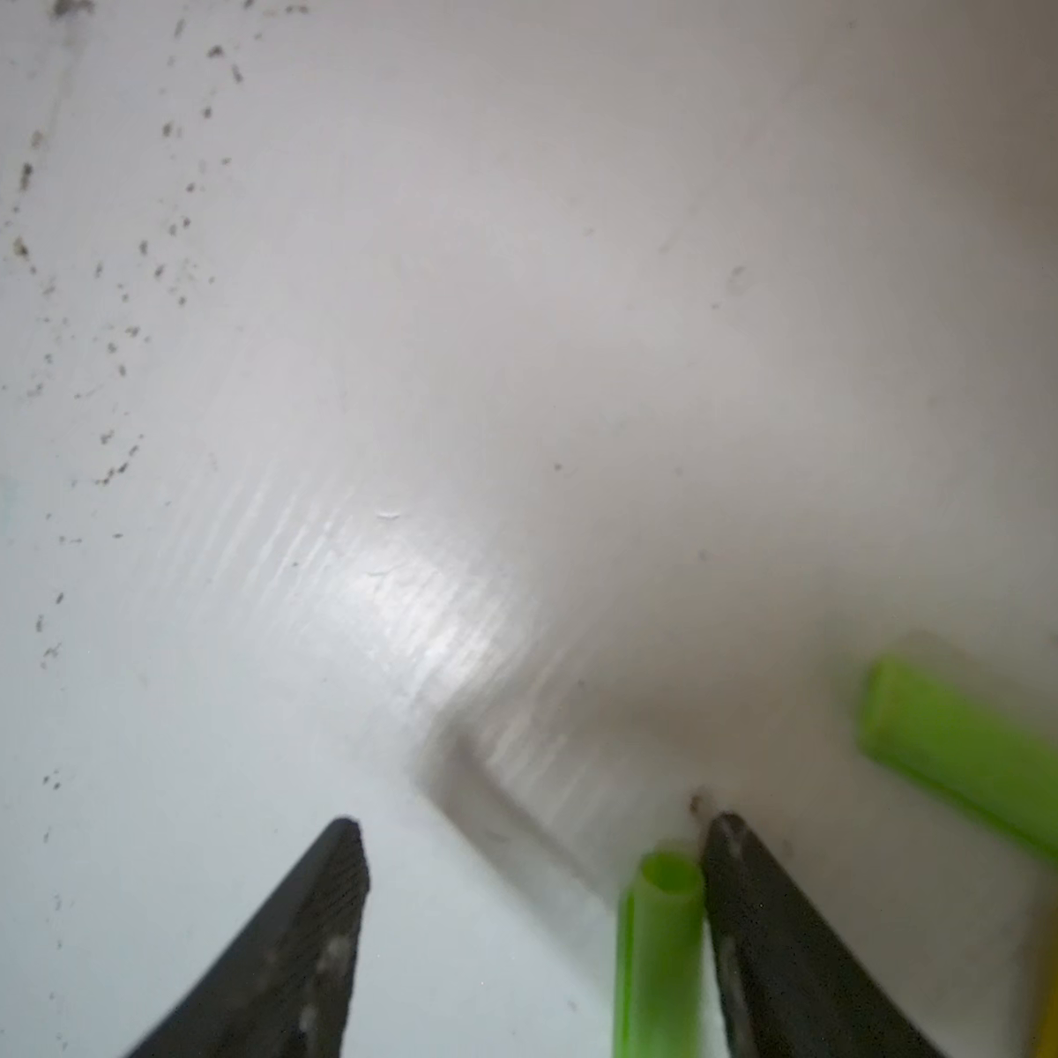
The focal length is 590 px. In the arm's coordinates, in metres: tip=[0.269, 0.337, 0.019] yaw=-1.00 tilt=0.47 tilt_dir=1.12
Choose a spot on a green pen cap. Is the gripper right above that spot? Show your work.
Green pen cap: pixel (658, 967)
Spot straight below the gripper: (544, 812)
Gap right in the picture ≈ 0.020 m
Gap up in the picture ≈ -0.019 m
Picture right, in the arm's axes = (cos(yaw), sin(yaw)) = (cos(-1.00), sin(-1.00)) = (0.540, -0.841)
Picture up, in the arm's axes = (-sin(yaw), cos(yaw)) = (0.841, 0.540)
Move = gap right * picture right + gap up * picture up = 0.020 * (0.540, -0.841) + (-0.019) * (0.841, 0.540) = (-0.005, -0.027) m
Target = tip + move = (0.269, 0.337) + (-0.005, -0.027) = (0.264, 0.310) m
Length of the move = sqrt((-0.005)^2 + (-0.027)^2) = 0.027 m
Lined up (within 0.02 m)? 0.027 >= 0.02, so no
